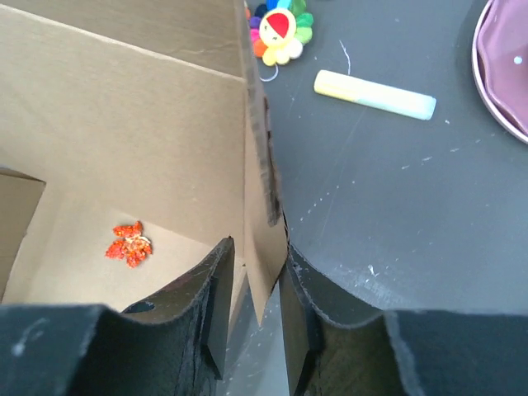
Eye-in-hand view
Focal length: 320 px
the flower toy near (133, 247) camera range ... 34 centimeters
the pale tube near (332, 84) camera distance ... 32 centimeters
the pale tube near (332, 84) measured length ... 12 centimeters
